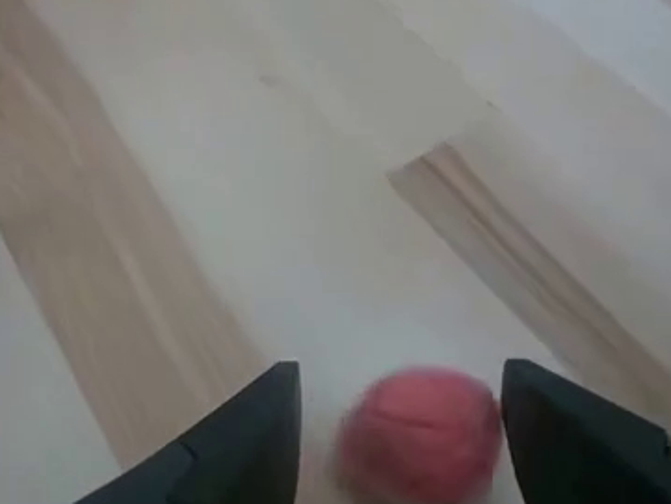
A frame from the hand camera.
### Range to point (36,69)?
18 cm

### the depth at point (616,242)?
15 cm

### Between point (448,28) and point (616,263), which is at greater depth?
point (448,28)

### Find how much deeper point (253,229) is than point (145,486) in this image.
9 cm

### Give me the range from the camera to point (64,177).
16 cm

